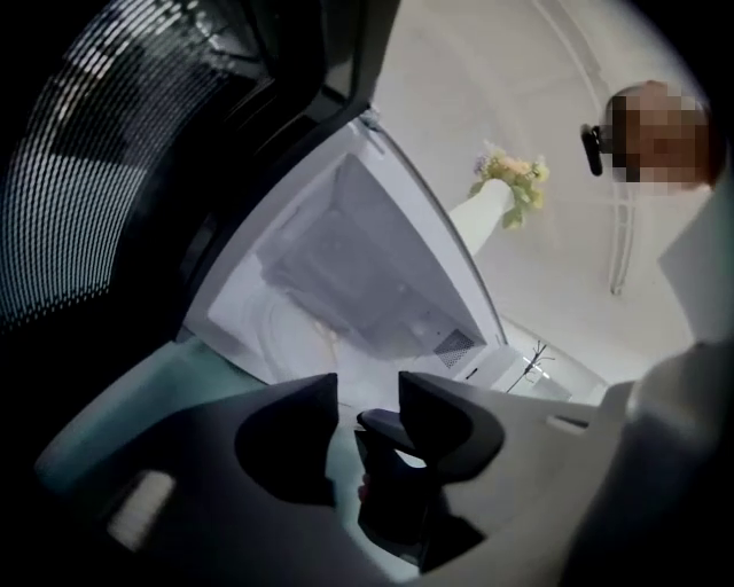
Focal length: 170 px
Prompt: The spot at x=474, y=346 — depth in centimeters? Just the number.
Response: 23

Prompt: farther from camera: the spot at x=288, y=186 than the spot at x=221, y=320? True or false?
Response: False

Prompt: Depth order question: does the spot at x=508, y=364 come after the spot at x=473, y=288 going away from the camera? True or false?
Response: True

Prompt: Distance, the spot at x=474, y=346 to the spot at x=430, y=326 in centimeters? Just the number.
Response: 10

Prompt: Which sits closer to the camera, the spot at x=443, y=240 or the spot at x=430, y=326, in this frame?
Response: spot at x=443, y=240

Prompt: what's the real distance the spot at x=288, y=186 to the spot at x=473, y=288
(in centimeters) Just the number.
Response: 19

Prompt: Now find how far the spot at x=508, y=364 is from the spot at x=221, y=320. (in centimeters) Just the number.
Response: 36

